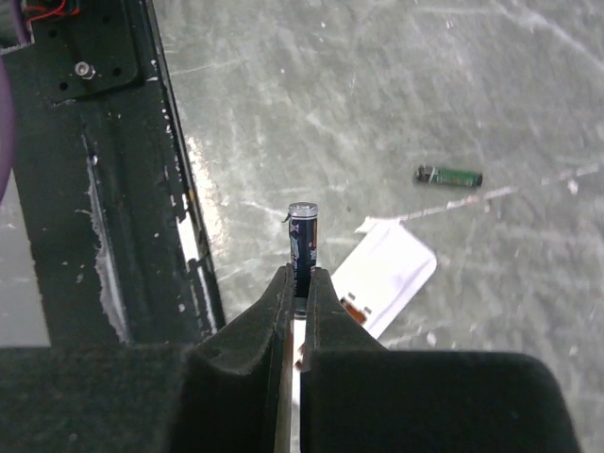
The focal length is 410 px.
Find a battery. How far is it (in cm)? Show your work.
Location: (431, 175)
Edge pixels: (415, 173), (482, 179)
Apparent size = √((482 − 415)² + (179 − 173)²) = 67 px
Actual size ≈ 4.4 cm
Depth = focal length × actual size ÷ apparent size = 410 × 4.4 ÷ 67 = 26.9 cm
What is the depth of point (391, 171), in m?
0.285
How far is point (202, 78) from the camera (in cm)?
29.6
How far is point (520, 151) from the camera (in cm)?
28.2
